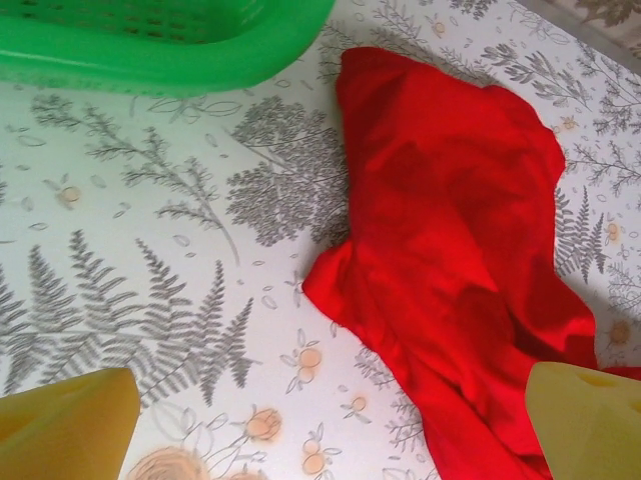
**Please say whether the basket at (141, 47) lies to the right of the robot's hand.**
No.

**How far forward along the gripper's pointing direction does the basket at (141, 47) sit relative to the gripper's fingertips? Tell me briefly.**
Close to 0.073 meters.

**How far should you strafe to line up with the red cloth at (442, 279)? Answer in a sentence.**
I'd say 0.060 meters right.

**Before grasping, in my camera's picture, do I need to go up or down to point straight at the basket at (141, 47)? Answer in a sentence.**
I'd say up.

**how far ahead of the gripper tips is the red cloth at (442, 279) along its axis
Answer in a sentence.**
It's 0.107 meters.

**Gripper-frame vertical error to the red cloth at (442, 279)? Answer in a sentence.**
Shift 0.036 meters down.

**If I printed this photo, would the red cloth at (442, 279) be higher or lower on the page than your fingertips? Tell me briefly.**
The red cloth at (442, 279) is higher in the photo.

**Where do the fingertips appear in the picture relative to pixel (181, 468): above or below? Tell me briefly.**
The fingertips appear above pixel (181, 468) in the picture.

